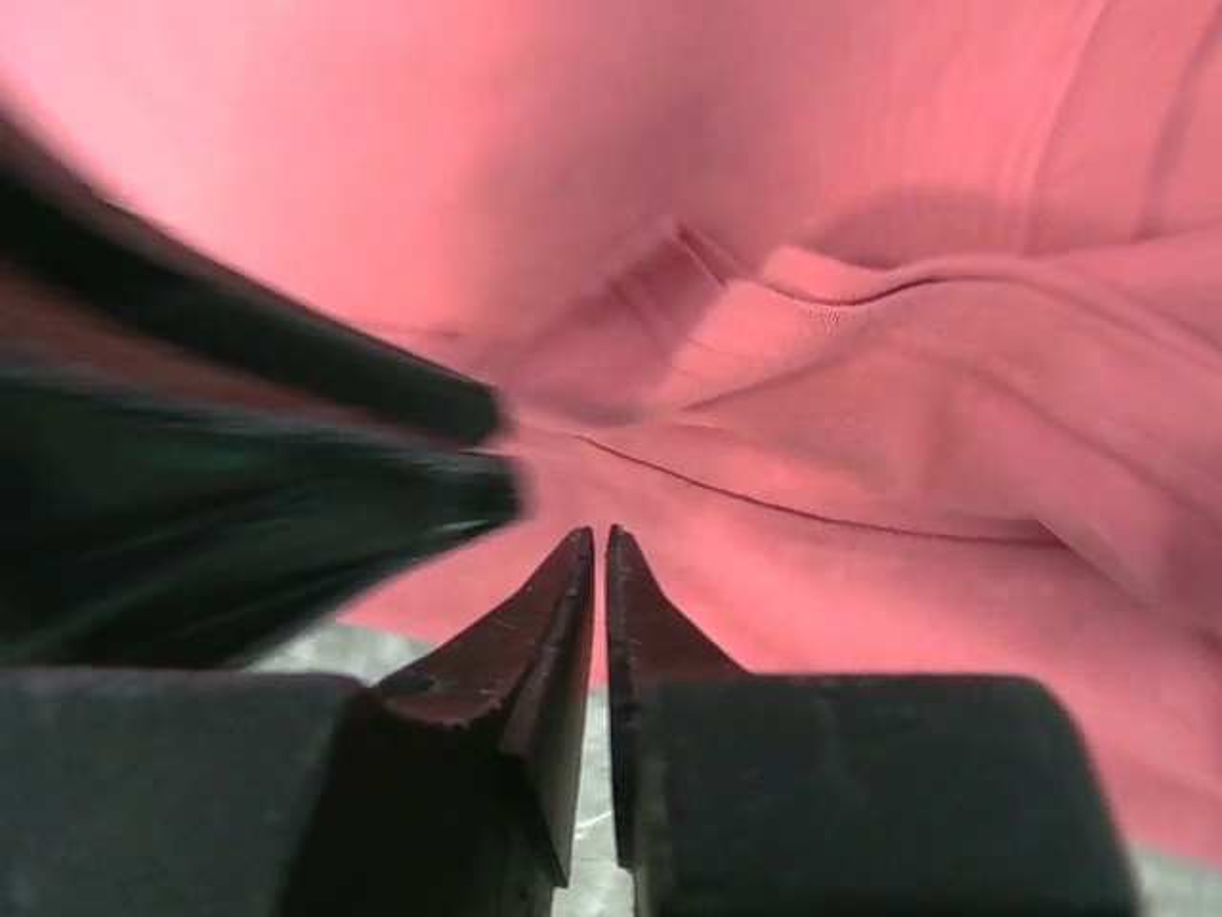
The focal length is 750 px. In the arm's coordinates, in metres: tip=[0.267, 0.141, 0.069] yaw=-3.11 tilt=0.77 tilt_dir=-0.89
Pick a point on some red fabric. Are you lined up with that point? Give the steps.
Red fabric: at (837, 291)
Where the gripper would land if lowered vertically: (713, 475)
Offset right in the image: about 0.036 m
Offset up in the image: about 0.050 m
Image right, in the arm's axes = (cos(yaw), sin(yaw)) = (cos(-3.11), sin(-3.11)) = (-1.000, -0.032)
Image up, in the arm's axes = (-sin(yaw), cos(yaw)) = (0.032, -1.000)
Move = offset right * image right + offset up * image up = 0.036 * (-1.000, -0.032) + 0.050 * (0.032, -1.000) = (-0.034, -0.051) m
Goal = tip + move = (0.267, 0.141) + (-0.034, -0.051) = (0.233, 0.090) m
Distance to move = sqrt((-0.034)^2 + (-0.051)^2) = 0.061 m
Lined up (within 0.02 m)? 0.061 >= 0.02, so no
